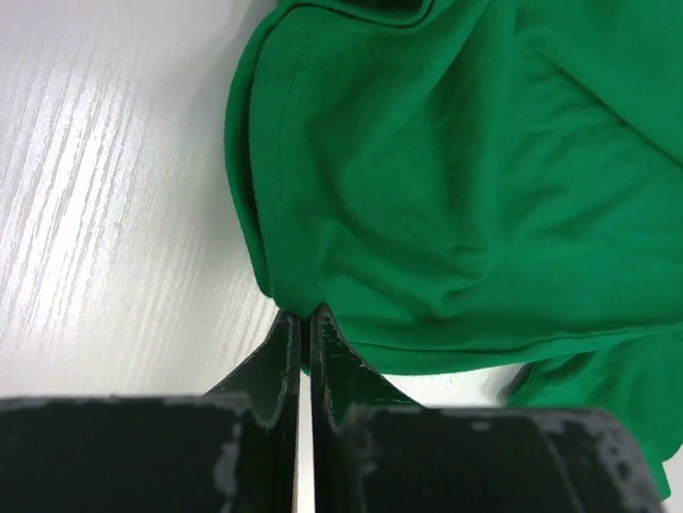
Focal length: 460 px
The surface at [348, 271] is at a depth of 199mm.
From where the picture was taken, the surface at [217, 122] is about 177mm away.
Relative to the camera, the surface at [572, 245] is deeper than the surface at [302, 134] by 64mm.
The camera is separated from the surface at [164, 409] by 33mm.
